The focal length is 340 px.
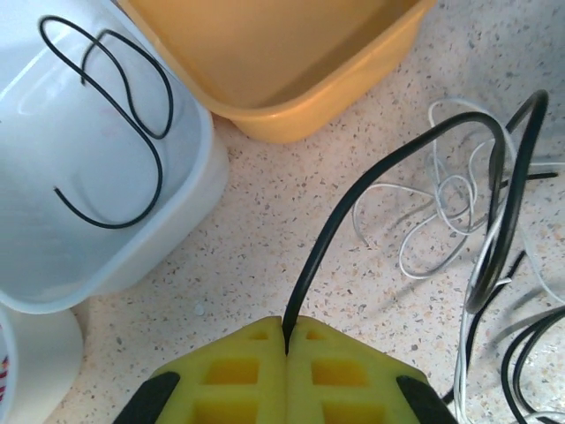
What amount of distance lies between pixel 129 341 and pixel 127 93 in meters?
0.19

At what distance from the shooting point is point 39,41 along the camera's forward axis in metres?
0.29

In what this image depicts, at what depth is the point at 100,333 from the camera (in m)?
0.24

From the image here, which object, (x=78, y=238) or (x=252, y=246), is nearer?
(x=252, y=246)

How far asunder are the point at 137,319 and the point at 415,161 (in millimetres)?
217

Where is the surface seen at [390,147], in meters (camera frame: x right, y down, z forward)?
(0.071, -0.042, 0.225)

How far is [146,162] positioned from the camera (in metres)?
0.26

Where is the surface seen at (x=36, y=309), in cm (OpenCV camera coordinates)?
(-13.2, 5.3, 18.3)

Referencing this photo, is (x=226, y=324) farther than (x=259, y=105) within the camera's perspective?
No

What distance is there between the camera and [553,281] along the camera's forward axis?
19.1 cm

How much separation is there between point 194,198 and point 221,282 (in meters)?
0.07

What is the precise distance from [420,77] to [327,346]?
0.21 meters

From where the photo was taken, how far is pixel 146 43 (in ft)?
0.66

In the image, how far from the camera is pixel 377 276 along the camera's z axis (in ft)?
0.69

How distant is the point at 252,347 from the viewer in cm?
7.4

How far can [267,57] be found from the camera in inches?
9.98

